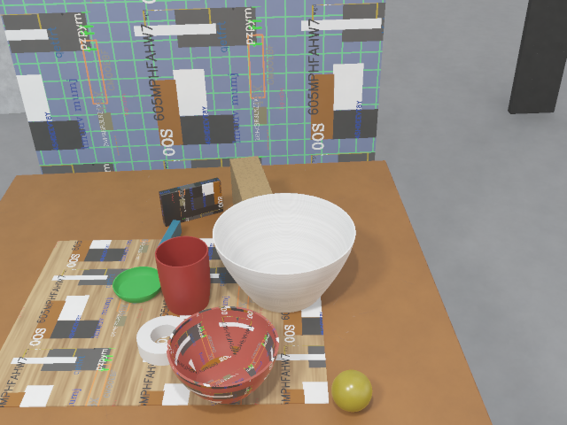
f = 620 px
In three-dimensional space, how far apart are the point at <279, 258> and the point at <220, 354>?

19.3 centimeters

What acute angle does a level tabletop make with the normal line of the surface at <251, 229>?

23°

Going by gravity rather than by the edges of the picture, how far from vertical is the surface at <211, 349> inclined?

33°

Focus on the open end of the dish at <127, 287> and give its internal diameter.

6.4 centimeters

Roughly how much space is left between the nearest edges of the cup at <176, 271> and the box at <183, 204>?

15.3 centimeters

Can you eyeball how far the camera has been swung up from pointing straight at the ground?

57°

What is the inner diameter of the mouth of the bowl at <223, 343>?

11.3 centimeters

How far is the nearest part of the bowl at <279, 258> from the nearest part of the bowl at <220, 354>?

3.5 centimeters

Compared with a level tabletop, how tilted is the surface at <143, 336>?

0°

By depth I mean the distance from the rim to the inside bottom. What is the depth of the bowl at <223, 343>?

5.2 centimeters

